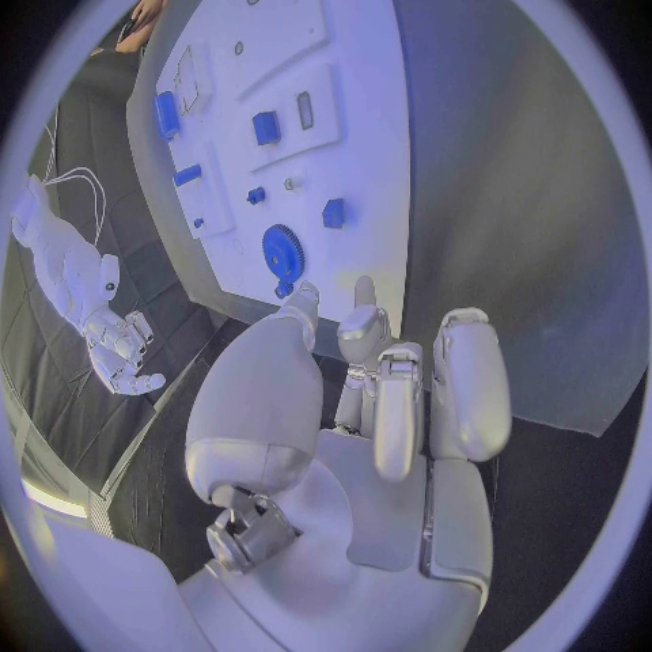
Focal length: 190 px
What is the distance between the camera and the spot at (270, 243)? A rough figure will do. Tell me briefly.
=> The depth of the spot at (270, 243) is 20cm.
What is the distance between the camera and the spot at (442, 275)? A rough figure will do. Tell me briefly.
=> The depth of the spot at (442, 275) is 14cm.
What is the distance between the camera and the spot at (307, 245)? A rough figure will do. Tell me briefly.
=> The depth of the spot at (307, 245) is 19cm.
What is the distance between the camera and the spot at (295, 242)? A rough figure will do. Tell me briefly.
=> The depth of the spot at (295, 242) is 19cm.
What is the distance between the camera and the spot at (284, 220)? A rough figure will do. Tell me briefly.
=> The depth of the spot at (284, 220) is 19cm.
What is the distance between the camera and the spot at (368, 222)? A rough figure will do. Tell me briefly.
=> The depth of the spot at (368, 222) is 14cm.
